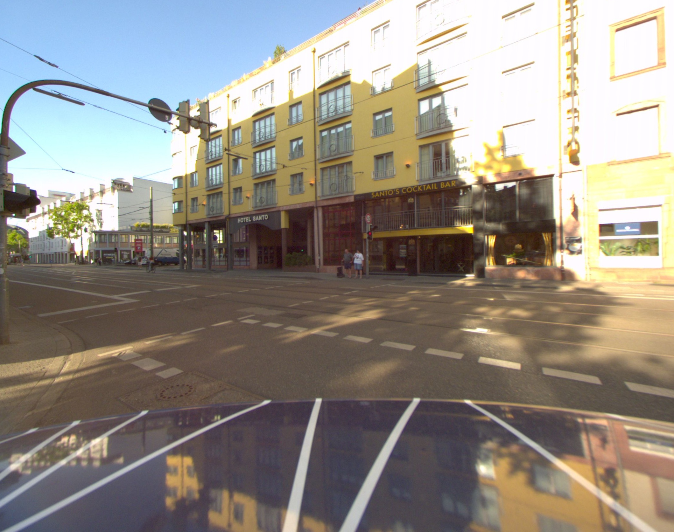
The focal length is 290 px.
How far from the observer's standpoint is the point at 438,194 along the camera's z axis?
54.9 feet

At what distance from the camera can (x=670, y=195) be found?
474 inches

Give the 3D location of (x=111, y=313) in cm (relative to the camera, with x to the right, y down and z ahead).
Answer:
(-686, 145, 842)

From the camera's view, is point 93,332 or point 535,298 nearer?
point 93,332

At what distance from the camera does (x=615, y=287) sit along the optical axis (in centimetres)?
1224

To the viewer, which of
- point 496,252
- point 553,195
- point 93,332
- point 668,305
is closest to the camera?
point 93,332

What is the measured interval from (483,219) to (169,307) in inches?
582

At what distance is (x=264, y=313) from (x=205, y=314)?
1682mm

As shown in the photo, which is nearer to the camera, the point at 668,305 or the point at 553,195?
the point at 668,305

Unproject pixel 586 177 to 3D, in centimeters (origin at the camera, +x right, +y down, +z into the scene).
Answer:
(1079, -390, 1321)

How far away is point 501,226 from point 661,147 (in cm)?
605

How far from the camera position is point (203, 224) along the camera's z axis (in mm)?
32685

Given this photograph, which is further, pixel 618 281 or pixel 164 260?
pixel 164 260

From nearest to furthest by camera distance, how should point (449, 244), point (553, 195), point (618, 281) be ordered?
point (618, 281) → point (553, 195) → point (449, 244)

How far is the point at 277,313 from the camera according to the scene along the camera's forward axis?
7867mm

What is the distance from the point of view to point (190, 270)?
97.0ft

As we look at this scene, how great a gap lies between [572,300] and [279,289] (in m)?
10.7

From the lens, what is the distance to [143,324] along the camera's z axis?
706 cm

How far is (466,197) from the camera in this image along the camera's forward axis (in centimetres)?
1607

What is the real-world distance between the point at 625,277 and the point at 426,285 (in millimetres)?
7722

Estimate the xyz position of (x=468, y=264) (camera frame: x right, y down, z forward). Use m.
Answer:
(8.24, -0.16, 18.95)

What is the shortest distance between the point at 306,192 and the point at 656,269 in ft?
60.3

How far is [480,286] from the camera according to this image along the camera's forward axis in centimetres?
1341
